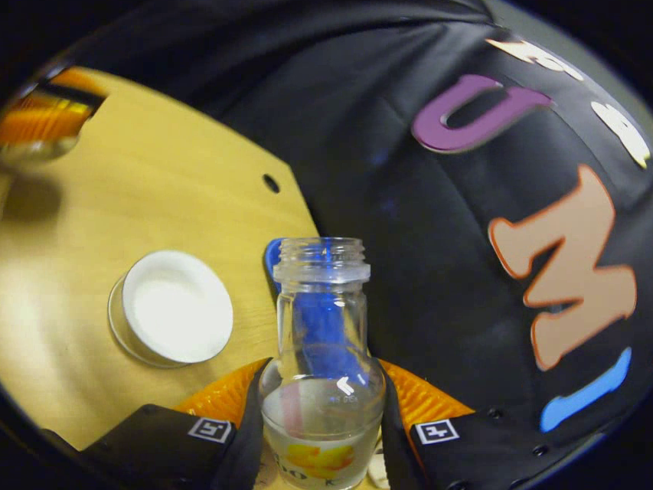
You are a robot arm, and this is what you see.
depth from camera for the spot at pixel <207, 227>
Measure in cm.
32.0 centimeters
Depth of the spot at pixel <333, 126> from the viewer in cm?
57.3 centimeters
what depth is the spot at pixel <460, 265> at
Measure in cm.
47.5 centimeters
